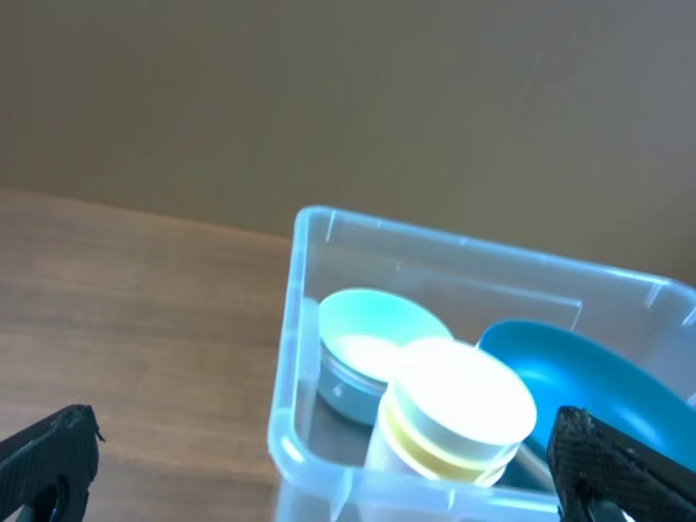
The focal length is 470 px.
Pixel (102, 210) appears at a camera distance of 58.5 centimetres.
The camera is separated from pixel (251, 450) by 33.7 centimetres.
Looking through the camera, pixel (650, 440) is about 40.6 centimetres away.
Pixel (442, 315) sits 45.8 centimetres from the camera.
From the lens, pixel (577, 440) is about 8.7 centimetres away.
